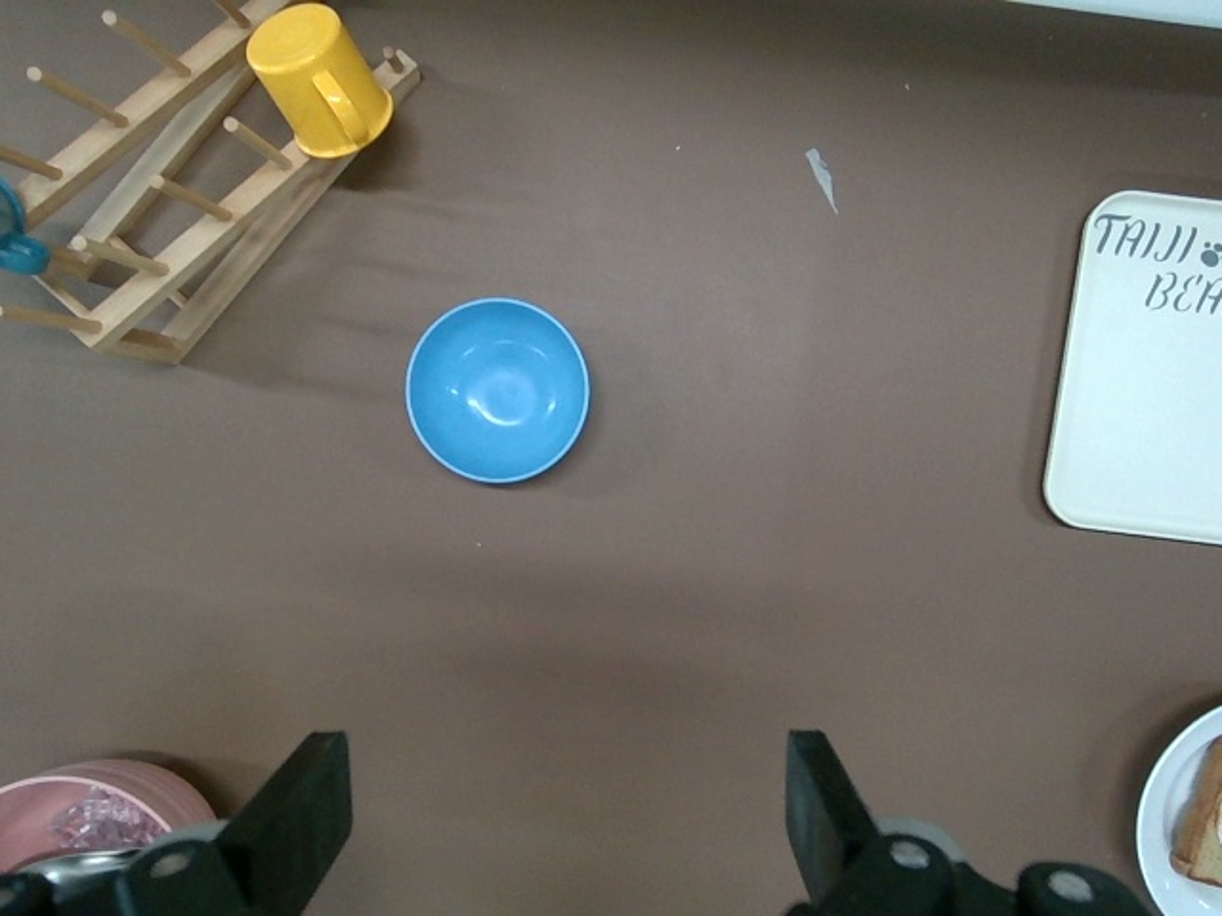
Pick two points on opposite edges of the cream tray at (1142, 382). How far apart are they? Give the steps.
True span ≈ 26.8 cm
Opposite edges: (1132, 191), (1132, 533)
Span in pixels = 533 − 191 = 342 px
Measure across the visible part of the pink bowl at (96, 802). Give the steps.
True span ≈ 7.3 cm
Opposite edges: (93, 760), (109, 850)
Span in pixels = √((109 − 93)² + (850 − 760)²) = 91 px
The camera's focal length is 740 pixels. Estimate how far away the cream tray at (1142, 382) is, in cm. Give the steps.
Depth = focal length × true span ÷ span in pixels = 740 × 26.8 ÷ 342 = 58.0 cm
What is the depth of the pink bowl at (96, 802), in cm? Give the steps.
Depth = focal length × true span ÷ span in pixels = 740 × 7.3 ÷ 91 = 59.4 cm
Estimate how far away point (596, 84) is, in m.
0.573
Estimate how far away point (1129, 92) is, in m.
0.567
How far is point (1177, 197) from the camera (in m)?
0.568
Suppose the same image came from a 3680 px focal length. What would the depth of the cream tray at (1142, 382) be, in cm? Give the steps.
Depth = focal length × true span ÷ span in pixels = 3680 × 26.8 ÷ 342 = 288.4 cm
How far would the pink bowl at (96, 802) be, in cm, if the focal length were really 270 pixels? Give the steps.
Depth = focal length × true span ÷ span in pixels = 270 × 7.3 ÷ 91 = 21.7 cm
